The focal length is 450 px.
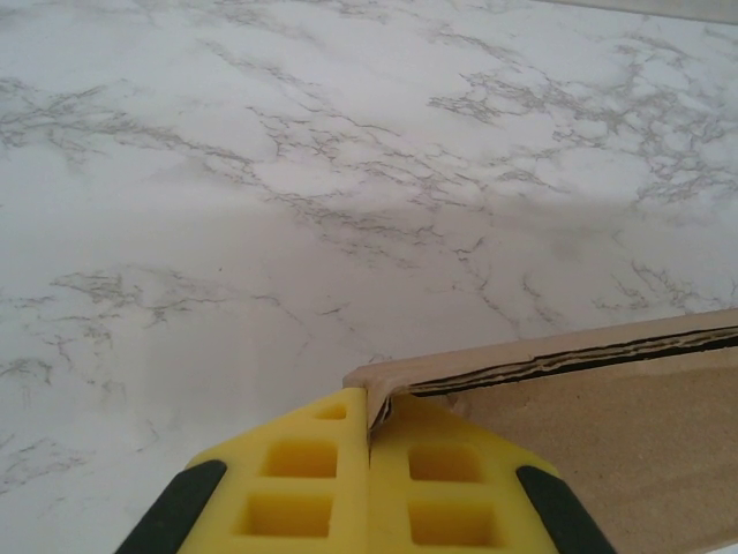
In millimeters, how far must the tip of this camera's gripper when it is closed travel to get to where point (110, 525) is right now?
201

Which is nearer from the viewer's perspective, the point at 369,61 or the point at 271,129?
the point at 271,129

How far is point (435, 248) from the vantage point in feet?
1.075

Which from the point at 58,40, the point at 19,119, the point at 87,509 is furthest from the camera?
the point at 58,40

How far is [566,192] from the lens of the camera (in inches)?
14.89

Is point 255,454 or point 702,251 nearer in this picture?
point 255,454

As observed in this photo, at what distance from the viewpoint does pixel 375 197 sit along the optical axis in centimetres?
33.7

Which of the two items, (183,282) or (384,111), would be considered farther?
(384,111)

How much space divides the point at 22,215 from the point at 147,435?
0.163 m

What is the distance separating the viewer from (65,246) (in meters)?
0.276

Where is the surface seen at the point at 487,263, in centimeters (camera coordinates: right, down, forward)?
(8.8, -0.8, 33.1)

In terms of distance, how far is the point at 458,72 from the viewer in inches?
16.52

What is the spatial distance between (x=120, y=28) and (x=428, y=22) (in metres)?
0.278

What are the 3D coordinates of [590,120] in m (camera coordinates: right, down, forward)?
(0.212, -0.147, 0.426)

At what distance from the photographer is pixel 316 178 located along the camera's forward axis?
0.335 m

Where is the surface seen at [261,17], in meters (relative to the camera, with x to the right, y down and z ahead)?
(-0.095, -0.230, 0.401)

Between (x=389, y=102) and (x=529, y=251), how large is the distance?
0.563 ft

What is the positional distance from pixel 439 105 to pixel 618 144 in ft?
0.573

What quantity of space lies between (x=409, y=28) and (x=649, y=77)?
265 millimetres

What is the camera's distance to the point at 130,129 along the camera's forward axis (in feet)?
1.060

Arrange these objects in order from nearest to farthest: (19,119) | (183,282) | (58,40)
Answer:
(183,282) < (19,119) < (58,40)

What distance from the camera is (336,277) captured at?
30.3 cm

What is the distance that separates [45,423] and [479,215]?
30.6cm

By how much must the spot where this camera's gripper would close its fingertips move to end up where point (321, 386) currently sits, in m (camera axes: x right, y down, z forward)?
(-0.029, 0.036, 0.174)

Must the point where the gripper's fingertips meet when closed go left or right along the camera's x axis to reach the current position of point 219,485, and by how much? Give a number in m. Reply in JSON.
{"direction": "left", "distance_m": 0.020}

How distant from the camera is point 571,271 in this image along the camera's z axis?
1.123ft

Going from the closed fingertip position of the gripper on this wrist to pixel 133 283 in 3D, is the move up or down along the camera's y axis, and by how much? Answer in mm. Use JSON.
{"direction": "up", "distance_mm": 25}
